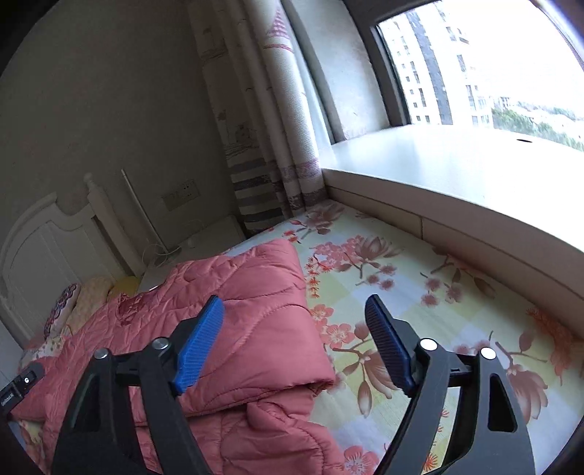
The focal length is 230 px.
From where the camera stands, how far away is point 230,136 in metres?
0.684

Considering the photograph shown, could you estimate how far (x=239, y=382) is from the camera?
0.437ft

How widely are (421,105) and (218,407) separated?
0.848 meters

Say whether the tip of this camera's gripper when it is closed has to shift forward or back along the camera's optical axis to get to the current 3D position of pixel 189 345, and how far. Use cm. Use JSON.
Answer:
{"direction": "back", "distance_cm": 5.7}

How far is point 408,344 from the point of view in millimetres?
69

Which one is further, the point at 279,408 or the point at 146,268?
the point at 146,268

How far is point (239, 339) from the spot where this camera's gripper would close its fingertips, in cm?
7.0

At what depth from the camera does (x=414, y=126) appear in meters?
0.555

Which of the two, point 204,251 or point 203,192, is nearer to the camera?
point 204,251

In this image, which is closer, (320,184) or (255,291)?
(255,291)

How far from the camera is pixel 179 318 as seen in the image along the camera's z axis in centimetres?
20.9

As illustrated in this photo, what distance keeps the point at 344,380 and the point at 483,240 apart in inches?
7.10

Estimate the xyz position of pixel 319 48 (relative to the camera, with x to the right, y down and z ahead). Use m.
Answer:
(0.077, -0.575, 0.483)

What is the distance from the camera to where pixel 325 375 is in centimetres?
13.2

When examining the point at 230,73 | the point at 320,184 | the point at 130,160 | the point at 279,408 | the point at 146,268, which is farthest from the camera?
the point at 146,268

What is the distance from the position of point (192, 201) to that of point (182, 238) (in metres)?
0.192

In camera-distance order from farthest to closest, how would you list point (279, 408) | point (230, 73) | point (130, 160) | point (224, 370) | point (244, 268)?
point (130, 160), point (230, 73), point (244, 268), point (224, 370), point (279, 408)

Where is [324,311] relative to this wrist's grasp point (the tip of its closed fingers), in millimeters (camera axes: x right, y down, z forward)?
(30, 33, 89)

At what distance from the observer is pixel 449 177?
21.3 centimetres

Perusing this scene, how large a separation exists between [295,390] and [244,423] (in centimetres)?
4.4

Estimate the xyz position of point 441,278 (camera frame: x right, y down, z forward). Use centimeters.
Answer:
(15.1, 3.7, 19.1)

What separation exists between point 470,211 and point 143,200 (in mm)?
1144

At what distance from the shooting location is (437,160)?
26.9 cm

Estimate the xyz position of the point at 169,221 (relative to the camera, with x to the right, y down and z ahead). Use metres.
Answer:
(-0.595, -0.099, 0.965)

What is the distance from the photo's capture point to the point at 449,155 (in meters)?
0.271

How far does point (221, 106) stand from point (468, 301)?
0.817m

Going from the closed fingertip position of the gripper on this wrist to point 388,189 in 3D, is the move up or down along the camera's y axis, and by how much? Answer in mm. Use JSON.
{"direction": "up", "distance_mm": 106}
